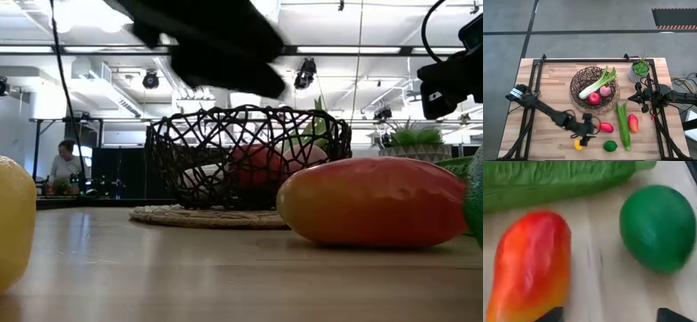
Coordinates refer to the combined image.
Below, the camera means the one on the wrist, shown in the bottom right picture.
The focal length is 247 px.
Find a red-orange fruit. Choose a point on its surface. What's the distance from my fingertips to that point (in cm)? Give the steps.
Where the fingertips would meet: at (611, 318), depth ≈ 11.0 cm
Red-orange fruit: at (530, 268), depth ≈ 18.1 cm
Forward = object depth − fingertip depth = 18.1 − 11.0 = 7.1 cm
Right of the fingertips ≈ -5.3 cm
Down from the fingertips ≈ -2.4 cm
Total distance = √(forward² + right² + down²) = √(7.1² + (-5.3)² + (-2.4)²) = 9.2 cm
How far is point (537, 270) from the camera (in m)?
0.181
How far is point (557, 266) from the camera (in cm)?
19.2
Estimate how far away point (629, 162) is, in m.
0.268
